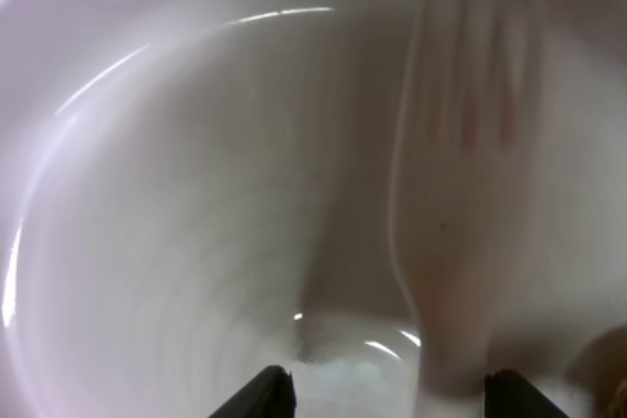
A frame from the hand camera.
Along the gripper's forward direction, how far do the fingertips have left to the bowl located at <152, 103> (centimetres)?
=> 1.9 cm.
What left-right and up-down translation of the end effector aligns it with the bowl located at <152, 103>, leaving depth alone (centimetres)?
=> 4.4 cm left, 5.2 cm up.
